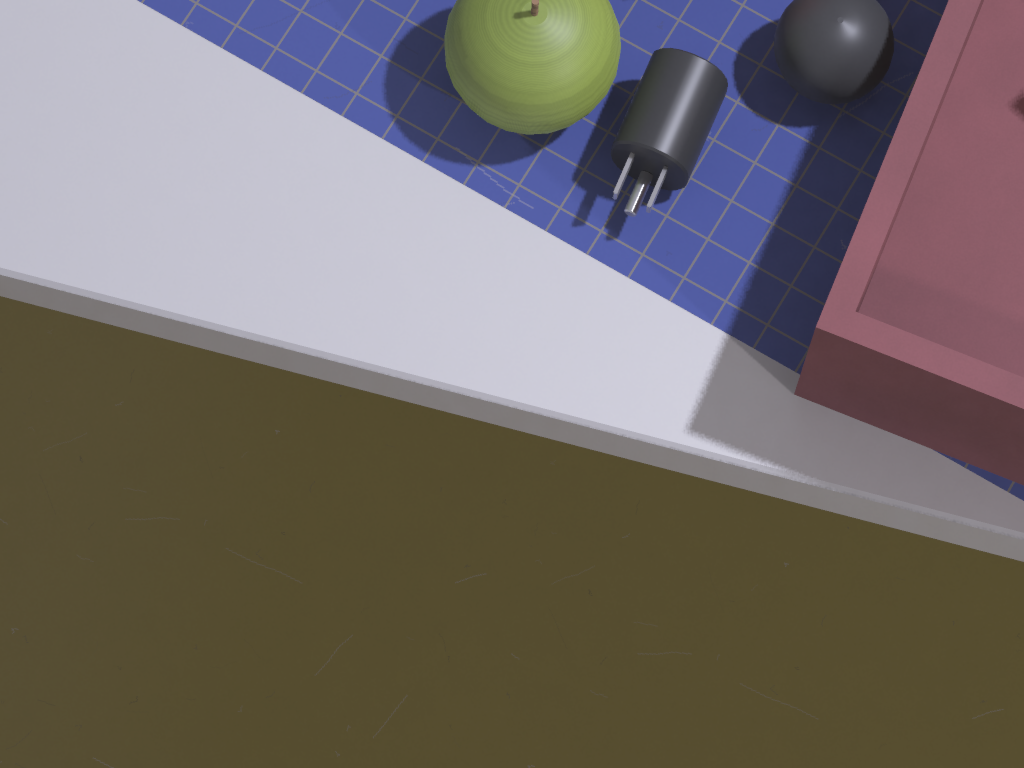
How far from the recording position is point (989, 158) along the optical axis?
1253mm

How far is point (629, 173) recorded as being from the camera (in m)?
1.247

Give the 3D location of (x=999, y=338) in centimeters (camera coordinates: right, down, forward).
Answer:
(17.2, -1.6, 123.2)

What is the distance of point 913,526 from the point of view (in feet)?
4.051

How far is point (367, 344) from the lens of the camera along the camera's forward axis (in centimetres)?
123.1

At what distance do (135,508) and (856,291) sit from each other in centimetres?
78.2

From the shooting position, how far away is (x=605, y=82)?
4.014ft

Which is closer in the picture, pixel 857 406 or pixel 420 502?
pixel 857 406

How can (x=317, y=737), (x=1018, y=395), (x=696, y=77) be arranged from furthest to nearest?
(x=317, y=737)
(x=696, y=77)
(x=1018, y=395)

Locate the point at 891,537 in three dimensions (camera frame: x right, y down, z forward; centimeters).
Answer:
(20.4, 8.2, 187.2)

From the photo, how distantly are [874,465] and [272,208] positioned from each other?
0.232 meters

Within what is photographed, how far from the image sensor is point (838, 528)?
1873 mm

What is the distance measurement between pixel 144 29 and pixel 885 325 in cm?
29.9

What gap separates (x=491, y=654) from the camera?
6.065 ft

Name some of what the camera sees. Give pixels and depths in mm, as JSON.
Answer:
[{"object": "charger", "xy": [667, 124], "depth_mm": 1220}]

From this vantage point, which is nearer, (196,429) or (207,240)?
(207,240)

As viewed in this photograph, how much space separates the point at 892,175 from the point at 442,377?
0.575ft

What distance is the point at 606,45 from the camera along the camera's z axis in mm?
1217
